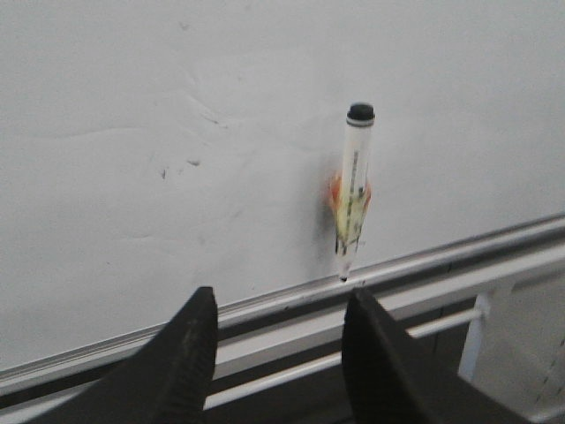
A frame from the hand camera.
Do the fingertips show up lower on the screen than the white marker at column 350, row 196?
yes
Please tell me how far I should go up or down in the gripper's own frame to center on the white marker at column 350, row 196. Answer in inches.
down 0.8 in
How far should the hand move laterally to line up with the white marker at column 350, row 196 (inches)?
right 1.7 in
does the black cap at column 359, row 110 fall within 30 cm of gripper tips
yes
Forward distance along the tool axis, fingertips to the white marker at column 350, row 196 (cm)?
about 14.6 cm
